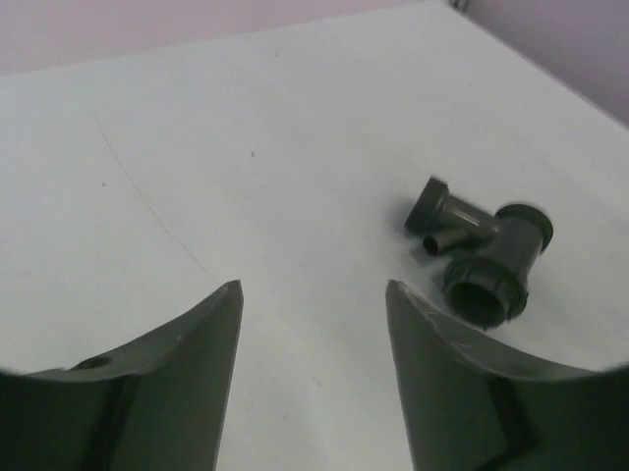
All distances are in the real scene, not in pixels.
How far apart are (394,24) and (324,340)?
1.929ft

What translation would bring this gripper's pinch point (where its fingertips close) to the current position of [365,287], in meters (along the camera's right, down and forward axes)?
(0.044, 0.024, 0.191)

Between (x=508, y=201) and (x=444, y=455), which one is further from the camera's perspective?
(x=508, y=201)

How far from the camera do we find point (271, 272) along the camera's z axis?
0.33 metres

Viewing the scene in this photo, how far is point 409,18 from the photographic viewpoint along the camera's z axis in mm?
683

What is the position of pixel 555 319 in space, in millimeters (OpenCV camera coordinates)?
(223, 74, 355)

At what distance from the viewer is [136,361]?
0.248 feet

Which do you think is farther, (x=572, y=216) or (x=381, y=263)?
(x=572, y=216)

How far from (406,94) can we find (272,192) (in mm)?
273

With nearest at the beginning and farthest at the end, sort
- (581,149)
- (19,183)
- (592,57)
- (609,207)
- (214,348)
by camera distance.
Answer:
1. (214,348)
2. (19,183)
3. (609,207)
4. (581,149)
5. (592,57)

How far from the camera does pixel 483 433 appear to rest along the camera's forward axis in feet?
0.21

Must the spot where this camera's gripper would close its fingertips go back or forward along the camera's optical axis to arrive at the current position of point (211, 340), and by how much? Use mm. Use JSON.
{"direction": "back", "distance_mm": 44}

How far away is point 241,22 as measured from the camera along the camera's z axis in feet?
1.81

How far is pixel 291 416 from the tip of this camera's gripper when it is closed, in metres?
0.16

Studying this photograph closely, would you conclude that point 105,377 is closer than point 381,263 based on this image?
Yes

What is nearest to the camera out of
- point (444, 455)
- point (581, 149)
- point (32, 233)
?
point (444, 455)

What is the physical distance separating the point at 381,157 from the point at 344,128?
0.202 ft

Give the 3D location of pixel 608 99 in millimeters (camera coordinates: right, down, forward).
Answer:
(506, -244, 658)

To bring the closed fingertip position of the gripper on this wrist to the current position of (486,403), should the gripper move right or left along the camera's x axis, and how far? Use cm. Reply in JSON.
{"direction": "right", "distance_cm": 2.9}

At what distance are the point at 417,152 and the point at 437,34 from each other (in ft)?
1.09

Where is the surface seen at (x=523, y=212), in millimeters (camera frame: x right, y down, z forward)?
(193, -26, 358)

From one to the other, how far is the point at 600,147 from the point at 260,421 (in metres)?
0.58

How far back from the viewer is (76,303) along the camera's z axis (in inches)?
11.24

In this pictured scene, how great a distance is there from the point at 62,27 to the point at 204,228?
32.6cm

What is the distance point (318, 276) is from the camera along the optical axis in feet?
1.11

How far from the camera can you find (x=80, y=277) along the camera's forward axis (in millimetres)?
298

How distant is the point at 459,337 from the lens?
0.09 m
